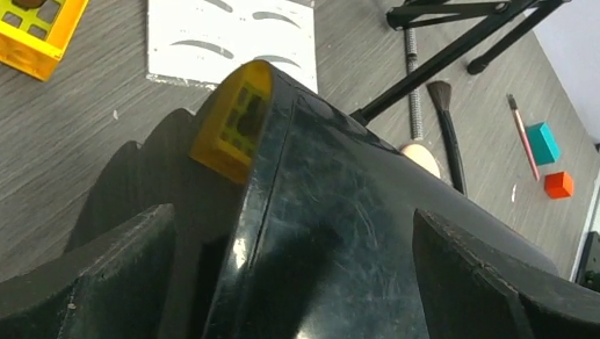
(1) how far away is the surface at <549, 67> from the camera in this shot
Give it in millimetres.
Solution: 779
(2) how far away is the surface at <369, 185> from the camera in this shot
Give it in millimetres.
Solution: 166
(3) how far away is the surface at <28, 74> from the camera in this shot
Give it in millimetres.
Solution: 286
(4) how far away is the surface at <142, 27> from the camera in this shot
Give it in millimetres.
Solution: 339
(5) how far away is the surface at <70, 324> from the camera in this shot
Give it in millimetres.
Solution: 82
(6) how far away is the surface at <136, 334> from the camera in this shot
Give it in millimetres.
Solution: 115
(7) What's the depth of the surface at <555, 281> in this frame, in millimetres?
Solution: 88
